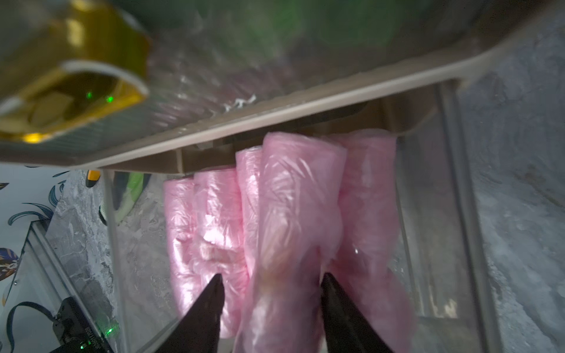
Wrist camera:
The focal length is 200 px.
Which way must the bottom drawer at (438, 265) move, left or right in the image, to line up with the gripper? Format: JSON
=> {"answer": "left"}
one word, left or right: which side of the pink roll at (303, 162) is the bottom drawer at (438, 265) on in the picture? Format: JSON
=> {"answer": "right"}
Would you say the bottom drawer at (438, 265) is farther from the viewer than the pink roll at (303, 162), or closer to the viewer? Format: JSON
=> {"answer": "farther"}
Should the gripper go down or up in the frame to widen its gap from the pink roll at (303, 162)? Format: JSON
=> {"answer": "down"}
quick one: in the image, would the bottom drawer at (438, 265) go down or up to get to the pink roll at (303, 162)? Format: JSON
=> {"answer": "up"}
